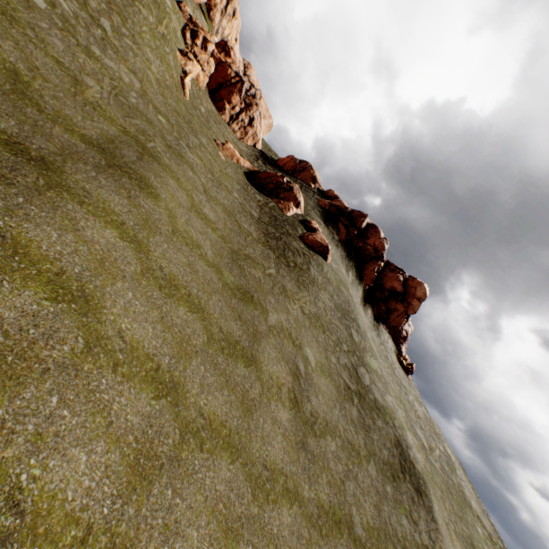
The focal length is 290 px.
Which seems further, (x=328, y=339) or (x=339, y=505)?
(x=328, y=339)

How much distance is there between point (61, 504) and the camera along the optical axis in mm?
4146

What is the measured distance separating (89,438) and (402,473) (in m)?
16.9

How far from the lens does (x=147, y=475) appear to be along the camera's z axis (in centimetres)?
557

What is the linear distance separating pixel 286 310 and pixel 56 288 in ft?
37.9

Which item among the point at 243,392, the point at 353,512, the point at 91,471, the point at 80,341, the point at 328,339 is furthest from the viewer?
the point at 328,339

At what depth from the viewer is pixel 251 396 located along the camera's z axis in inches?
391

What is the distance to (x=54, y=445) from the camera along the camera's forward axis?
4.32 m

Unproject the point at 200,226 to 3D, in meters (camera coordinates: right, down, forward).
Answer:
(-3.49, -2.28, 13.36)

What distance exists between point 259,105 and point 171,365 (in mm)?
37754

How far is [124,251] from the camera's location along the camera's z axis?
7.89 metres

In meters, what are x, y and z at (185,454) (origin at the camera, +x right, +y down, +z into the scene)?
(-2.03, 4.11, 6.58)

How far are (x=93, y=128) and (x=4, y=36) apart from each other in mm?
3516

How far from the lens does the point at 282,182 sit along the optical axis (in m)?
27.6

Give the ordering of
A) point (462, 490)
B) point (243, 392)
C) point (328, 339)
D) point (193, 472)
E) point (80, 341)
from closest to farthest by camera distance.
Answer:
point (80, 341)
point (193, 472)
point (243, 392)
point (328, 339)
point (462, 490)

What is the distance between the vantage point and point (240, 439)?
8.51m

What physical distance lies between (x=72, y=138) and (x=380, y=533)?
18.9m

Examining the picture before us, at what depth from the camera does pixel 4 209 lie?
5.58 metres

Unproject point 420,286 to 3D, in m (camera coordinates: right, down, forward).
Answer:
(19.47, 1.52, 38.60)

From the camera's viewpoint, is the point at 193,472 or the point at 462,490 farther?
the point at 462,490

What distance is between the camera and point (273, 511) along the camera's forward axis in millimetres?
8329

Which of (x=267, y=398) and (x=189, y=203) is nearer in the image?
(x=267, y=398)

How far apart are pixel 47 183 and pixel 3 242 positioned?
101 inches
